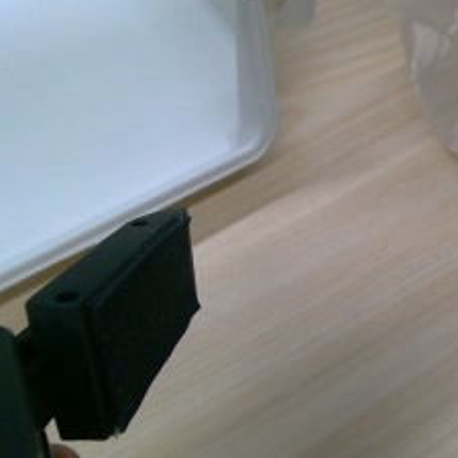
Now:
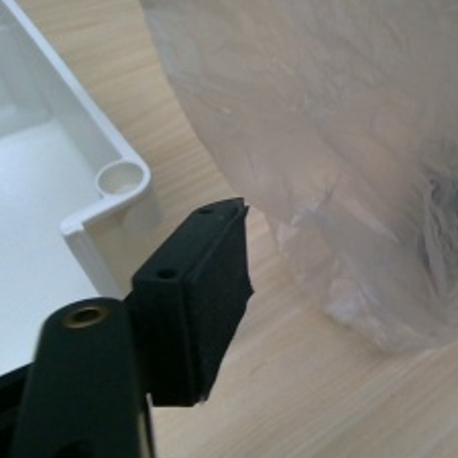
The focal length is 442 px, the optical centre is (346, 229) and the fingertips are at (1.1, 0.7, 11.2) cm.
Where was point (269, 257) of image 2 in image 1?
[401, 89]
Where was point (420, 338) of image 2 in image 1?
out of view
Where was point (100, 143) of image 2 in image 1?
out of view
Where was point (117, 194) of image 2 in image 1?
out of view
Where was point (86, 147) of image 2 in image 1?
out of view
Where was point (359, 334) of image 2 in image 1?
out of view
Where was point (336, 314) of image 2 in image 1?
out of view
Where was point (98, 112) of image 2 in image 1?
out of view
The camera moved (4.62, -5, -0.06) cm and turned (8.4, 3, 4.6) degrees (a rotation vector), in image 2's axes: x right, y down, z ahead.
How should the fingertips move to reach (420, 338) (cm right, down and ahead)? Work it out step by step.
Same point in image 1: out of view, so can't triangulate
Depth: about 20.1 cm
Right of the camera = (x - centre x) * depth / focal length = (420 - 346) * 20.1 / 442 = 3.4 cm
Down from the camera = (y - centre y) * depth / focal length = (338 - 229) * 20.1 / 442 = 5.0 cm
Offset = (right, down, depth) - fingertips = (3.4, 5.0, 20.1) - (1.1, 0.7, 11.2) = (2.3, 4.3, 8.9) cm
Between the fingers? no
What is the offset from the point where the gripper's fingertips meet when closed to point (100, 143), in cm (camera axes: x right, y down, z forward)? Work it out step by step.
Same point in image 1: out of view, so can't triangulate
Depth: about 18.6 cm
Right of the camera = (x - centre x) * depth / focal length = (100 - 346) * 18.6 / 442 = -10.4 cm
Down from the camera = (y - centre y) * depth / focal length = (143 - 229) * 18.6 / 442 = -3.6 cm
Offset = (right, down, depth) - fingertips = (-10.4, -3.6, 18.6) - (1.1, 0.7, 11.2) = (-11.5, -4.3, 7.4) cm
Between the fingers? no
